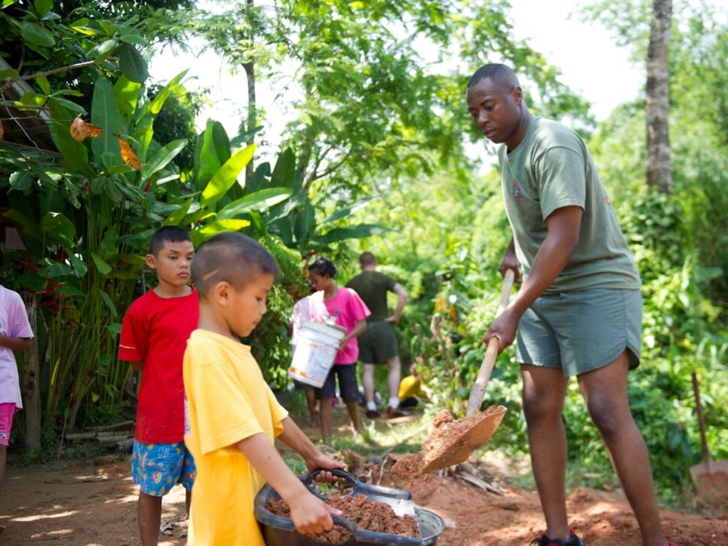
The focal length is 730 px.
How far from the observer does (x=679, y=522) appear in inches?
149

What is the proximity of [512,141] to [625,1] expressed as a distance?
17823mm

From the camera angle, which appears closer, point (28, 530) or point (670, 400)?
point (28, 530)

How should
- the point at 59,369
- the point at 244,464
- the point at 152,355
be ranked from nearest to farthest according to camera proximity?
the point at 244,464 < the point at 152,355 < the point at 59,369

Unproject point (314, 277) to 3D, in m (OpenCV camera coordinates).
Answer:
(-0.45, 0.04, 6.77)

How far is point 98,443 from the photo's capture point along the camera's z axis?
19.4 ft

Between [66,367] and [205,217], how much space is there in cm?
164

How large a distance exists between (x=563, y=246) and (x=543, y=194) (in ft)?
0.80

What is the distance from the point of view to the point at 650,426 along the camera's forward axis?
6004 millimetres

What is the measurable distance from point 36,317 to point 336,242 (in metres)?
3.73

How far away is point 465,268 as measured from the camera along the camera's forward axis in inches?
293

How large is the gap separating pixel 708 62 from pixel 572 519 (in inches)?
627

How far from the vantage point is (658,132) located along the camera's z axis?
818 centimetres

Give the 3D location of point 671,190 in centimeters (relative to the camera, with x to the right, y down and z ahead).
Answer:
(338, -91, 794)

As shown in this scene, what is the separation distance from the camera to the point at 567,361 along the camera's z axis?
3121mm

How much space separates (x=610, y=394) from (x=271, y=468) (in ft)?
5.47

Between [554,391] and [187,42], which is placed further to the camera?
[187,42]

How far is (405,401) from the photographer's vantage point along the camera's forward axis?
9226 millimetres

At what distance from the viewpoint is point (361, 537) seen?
180 cm

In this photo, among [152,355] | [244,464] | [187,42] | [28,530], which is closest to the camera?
[244,464]

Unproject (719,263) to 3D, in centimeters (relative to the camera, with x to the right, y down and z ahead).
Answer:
(708, -19, 1435)

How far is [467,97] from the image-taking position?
3.15m

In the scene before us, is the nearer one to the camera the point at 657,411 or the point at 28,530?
the point at 28,530
